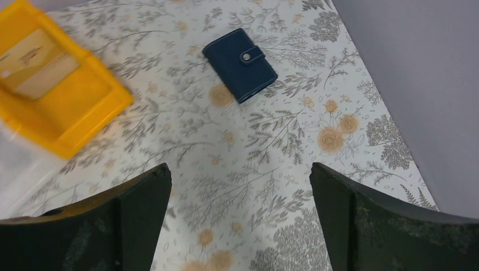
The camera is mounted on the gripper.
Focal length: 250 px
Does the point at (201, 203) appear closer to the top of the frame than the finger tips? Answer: no
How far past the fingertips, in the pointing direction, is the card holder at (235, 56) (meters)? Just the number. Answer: 0.256
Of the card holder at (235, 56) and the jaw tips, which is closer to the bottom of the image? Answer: the jaw tips
